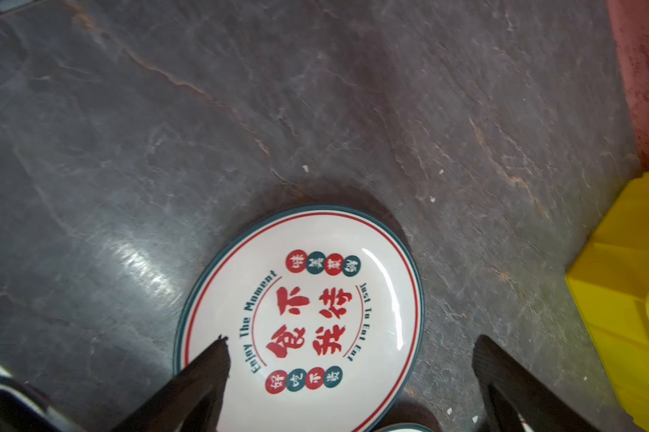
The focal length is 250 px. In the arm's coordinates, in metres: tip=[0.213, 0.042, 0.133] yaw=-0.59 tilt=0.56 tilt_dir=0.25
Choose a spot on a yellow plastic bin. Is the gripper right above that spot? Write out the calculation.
Yellow plastic bin: at (638, 274)
Spot straight below the gripper: (295, 265)
Gap right in the picture ≈ 0.392 m
Gap up in the picture ≈ -0.035 m
Picture right, in the arm's axes = (cos(yaw), sin(yaw)) = (cos(-0.59), sin(-0.59)) = (0.831, -0.556)
Picture up, in the arm's axes = (-sin(yaw), cos(yaw)) = (0.556, 0.831)
Move = gap right · picture right + gap up · picture up = 0.392 · (0.831, -0.556) + (-0.035) · (0.556, 0.831) = (0.306, -0.247) m
New position = tip + move = (0.213, 0.042) + (0.306, -0.247) = (0.519, -0.205) m
Distance to move = √(0.306² + (-0.247)²) = 0.393 m
Lined up (within 0.02 m)? 0.393 ≥ 0.02, so no
